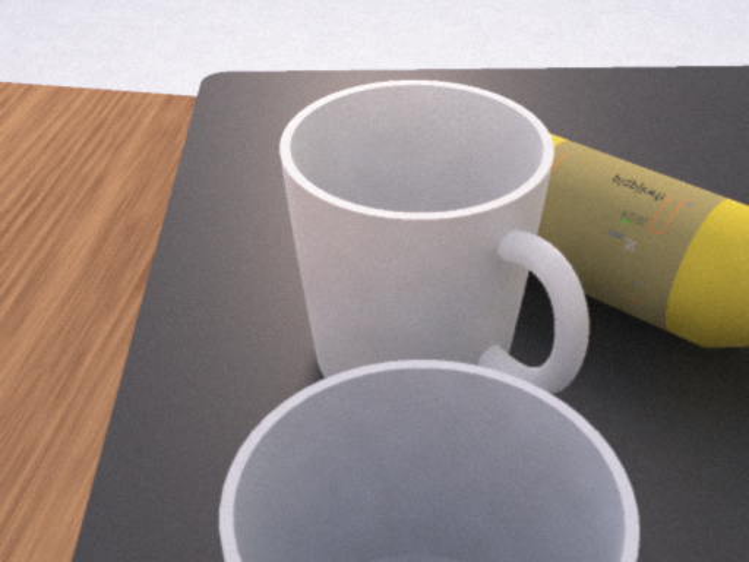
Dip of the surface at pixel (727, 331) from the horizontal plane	77 deg
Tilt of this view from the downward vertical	52 deg
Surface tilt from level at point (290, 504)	88 deg
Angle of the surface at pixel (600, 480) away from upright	0 deg
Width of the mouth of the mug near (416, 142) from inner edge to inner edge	3.3 in
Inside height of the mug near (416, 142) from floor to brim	3.4 in
